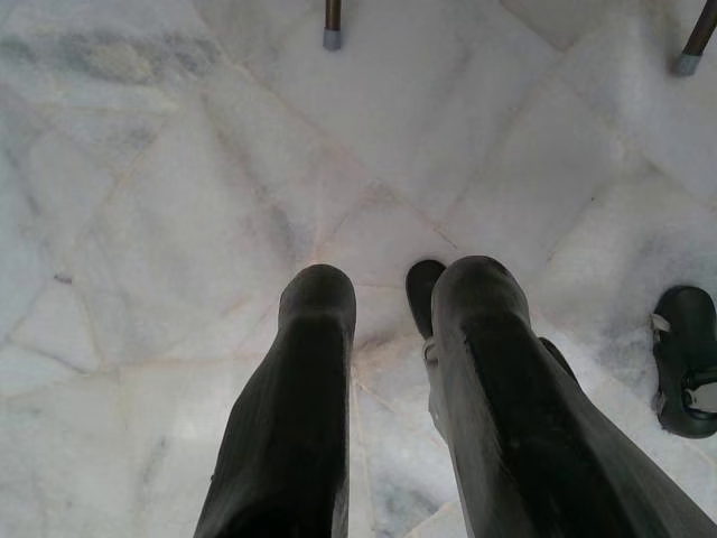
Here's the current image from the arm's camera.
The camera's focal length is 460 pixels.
Q1. What's the distance to the white marble floor at <169, 224> from the camera position?
A1. approximately 652 millimeters

Q2. What's the distance to the black sandal at <686, 359> from the camera position?
A2. approximately 549 millimeters

Q3. What's the distance to the spot at pixel <375, 197> from the camera position?
A3. approximately 610 millimeters

Q4. What's the distance to the spot at pixel <577, 326> from the camera position?
A4. approximately 594 millimeters

Q5. What's the distance to the spot at pixel <49, 274> from the camera position?
A5. approximately 684 millimeters

Q6. What's the distance to the spot at pixel <466, 192> from the camera position?
A6. approximately 598 millimeters

Q7. Tell me the distance between the camera and the spot at pixel <72, 72>.
A7. approximately 662 millimeters

Q8. Where along the depth axis is the spot at pixel <128, 224>, counting from the camera?
A8. approximately 662 millimeters

